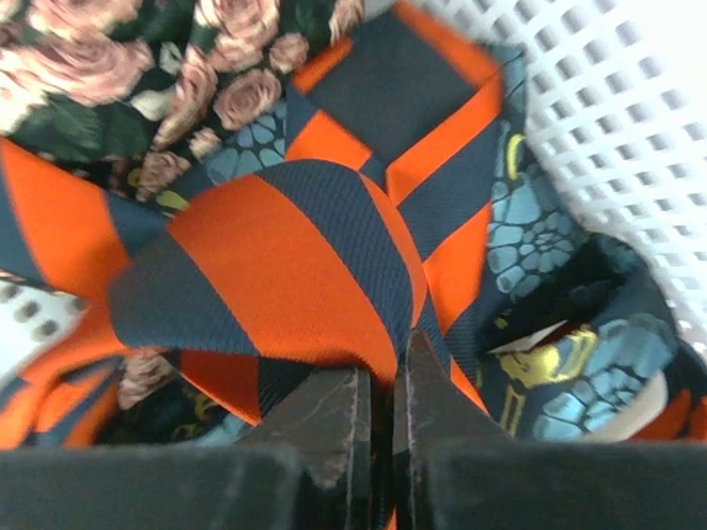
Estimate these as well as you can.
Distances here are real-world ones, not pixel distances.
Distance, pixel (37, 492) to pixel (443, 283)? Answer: About 168 millimeters.
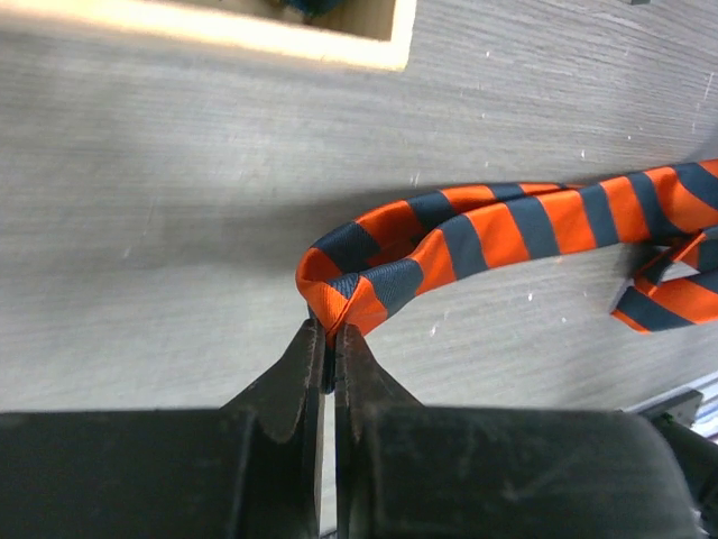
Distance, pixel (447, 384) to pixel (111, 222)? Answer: About 205 millimeters.
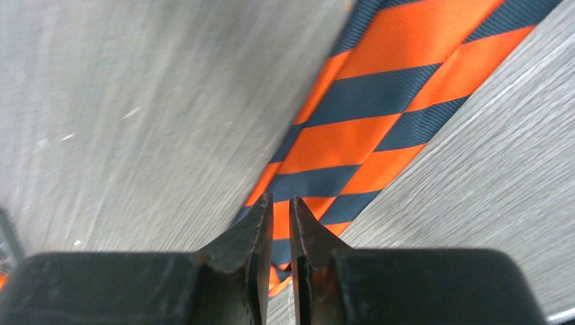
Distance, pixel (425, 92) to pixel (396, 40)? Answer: About 26 millimeters.
